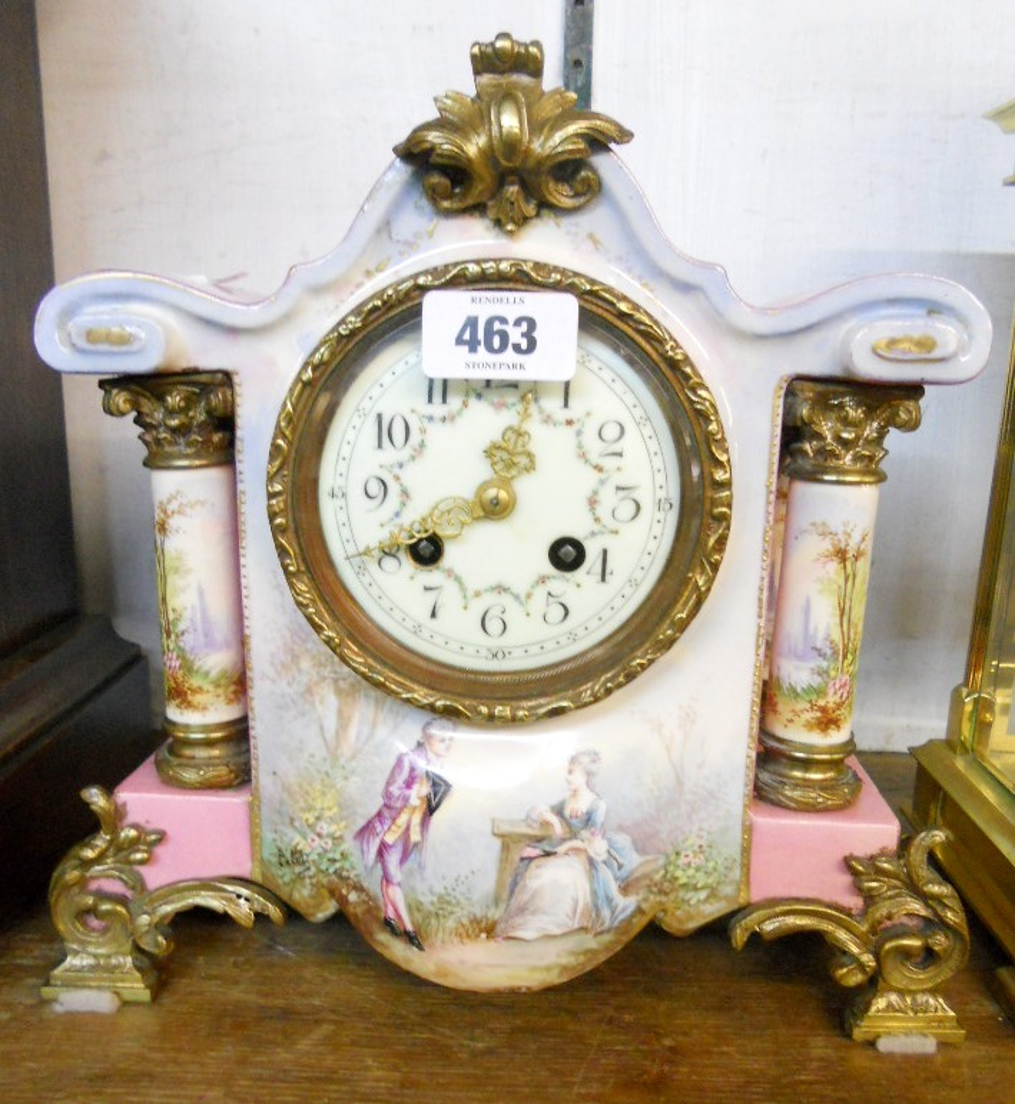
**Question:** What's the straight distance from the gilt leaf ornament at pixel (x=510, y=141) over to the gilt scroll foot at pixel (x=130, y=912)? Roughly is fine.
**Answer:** Around 226 millimeters.

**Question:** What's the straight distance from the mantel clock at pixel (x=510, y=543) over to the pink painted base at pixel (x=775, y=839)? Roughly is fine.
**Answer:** Around 105 millimeters.

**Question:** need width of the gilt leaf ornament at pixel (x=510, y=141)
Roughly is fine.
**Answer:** Around 56 millimeters.

